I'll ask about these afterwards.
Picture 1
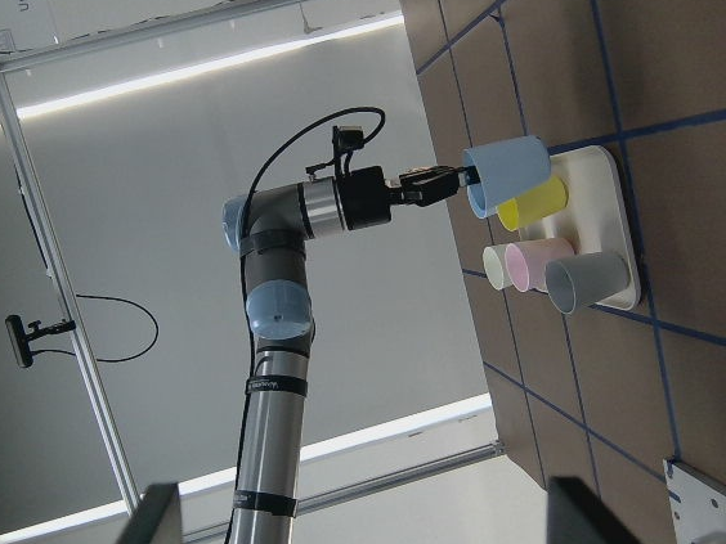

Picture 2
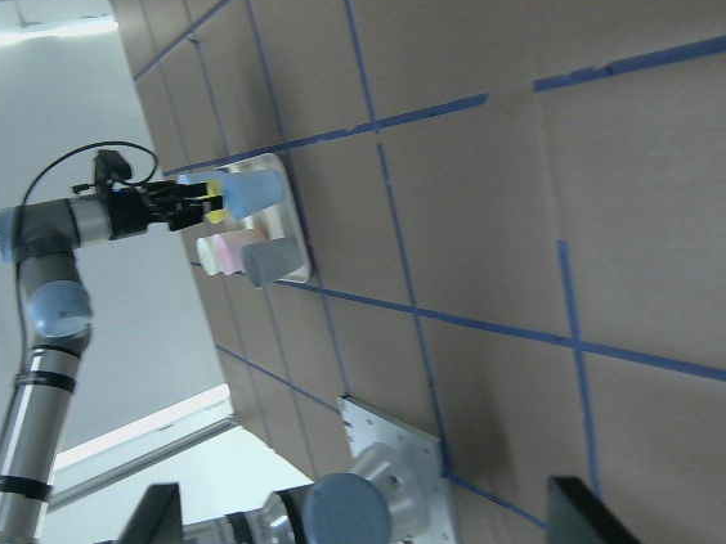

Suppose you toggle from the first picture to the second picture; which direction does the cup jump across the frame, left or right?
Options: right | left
left

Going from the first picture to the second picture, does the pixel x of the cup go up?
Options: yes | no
no

